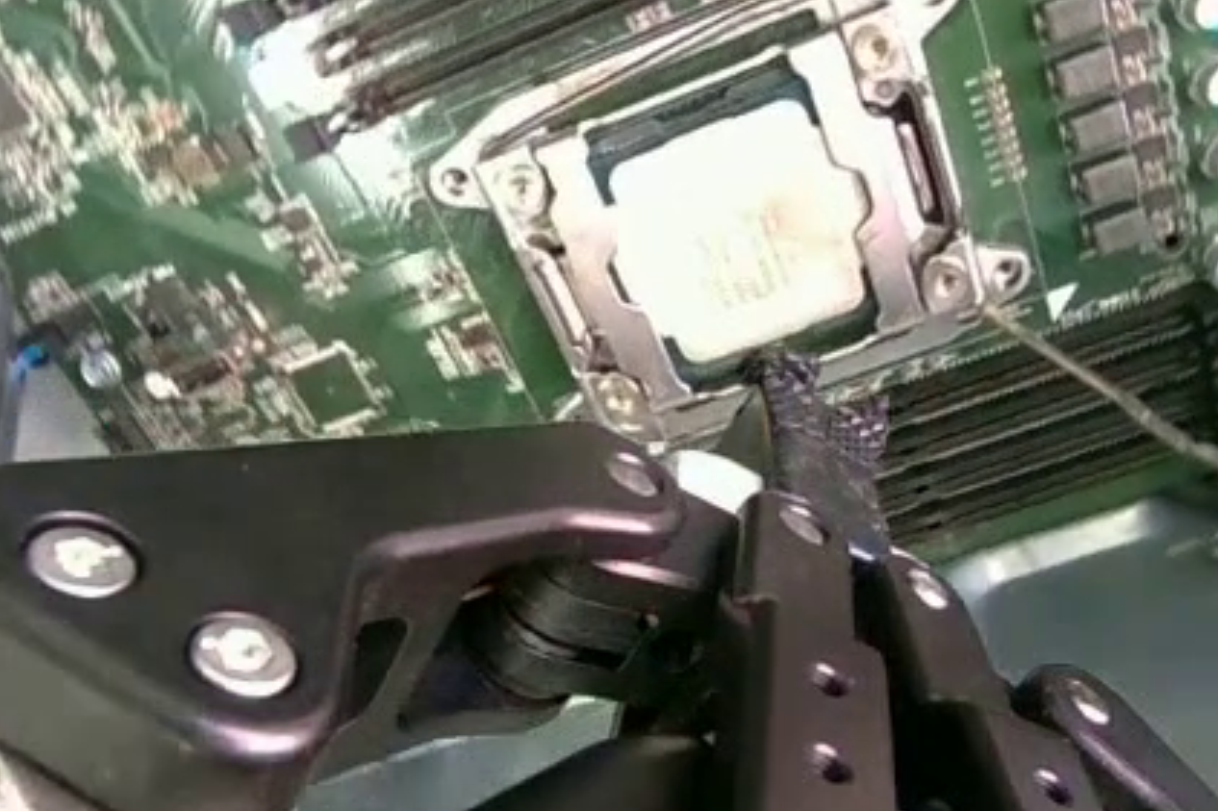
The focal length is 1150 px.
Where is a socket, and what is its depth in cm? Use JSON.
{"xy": [535, 243], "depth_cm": 22.0}
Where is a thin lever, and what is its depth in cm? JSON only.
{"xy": [1118, 388], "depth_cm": 23.9}
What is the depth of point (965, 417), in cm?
24.3
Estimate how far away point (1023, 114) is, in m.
0.212
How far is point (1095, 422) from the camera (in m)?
0.243
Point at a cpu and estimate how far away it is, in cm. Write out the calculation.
Location: (728, 232)
Edges: (622, 280), (859, 188)
Span in pixels = √((859 − 622)² + (280 − 188)²) = 254 px
True span ≈ 4.8 cm
Depth = focal length × true span ÷ span in pixels = 1150 × 4.8 ÷ 254 = 21.7 cm
